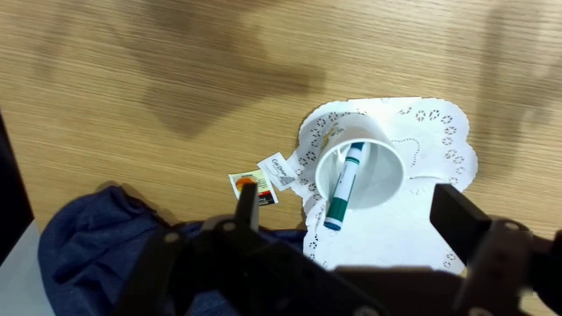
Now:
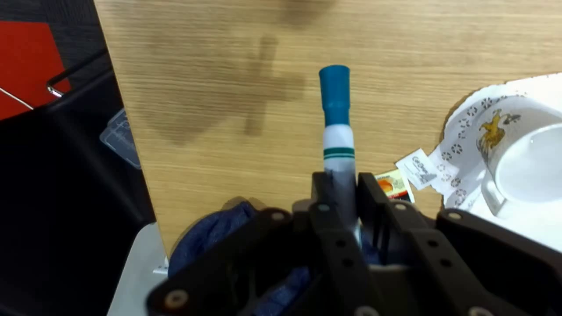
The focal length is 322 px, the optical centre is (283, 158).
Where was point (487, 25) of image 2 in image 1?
[328, 46]
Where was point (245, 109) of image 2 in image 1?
[113, 94]
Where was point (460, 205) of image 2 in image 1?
[314, 209]
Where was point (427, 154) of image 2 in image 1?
[286, 158]
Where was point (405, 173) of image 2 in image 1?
[267, 174]
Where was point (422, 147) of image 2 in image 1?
[280, 150]
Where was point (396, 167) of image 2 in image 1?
[258, 168]
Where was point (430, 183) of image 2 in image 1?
[290, 186]
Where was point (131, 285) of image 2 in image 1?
[15, 267]
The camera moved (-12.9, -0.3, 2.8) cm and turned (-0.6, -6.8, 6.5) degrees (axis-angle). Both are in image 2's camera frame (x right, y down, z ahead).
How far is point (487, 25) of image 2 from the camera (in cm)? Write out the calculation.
In image 1: (328, 46)
Lens distortion: small
Without the rotation = (328, 46) rotated by (0.6, 6.8, -6.5) degrees = (354, 33)
Disparity in x = 354 - 487 = -133 px
Pixels from centre = 354 - 283 = 71 px
Depth = (focal length × move right - pixels from centre × move ahead) / disparity = (322 × (-12.9) - 71 × 2.8) / (-133) = (-4153.8 - 198.8) / (-133) = -4352.6 / (-133) = 32.7 cm
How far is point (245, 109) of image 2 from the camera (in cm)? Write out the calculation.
In image 1: (113, 94)
Lens distortion: small
Without the rotation = (113, 94) rotated by (0.6, 6.8, -6.5) degrees = (153, 111)
Disparity in x = 153 - 245 = -92 px
Pixels from centre = 153 - 283 = -130 px
Depth = (focal length × move right - pixels from centre × move ahead) / disparity = (322 × (-12.9) - (-130) × 2.8) / (-92) = (-4153.8 - (-364)) / (-92) = -3789.8 / (-92) = 41.2 cm
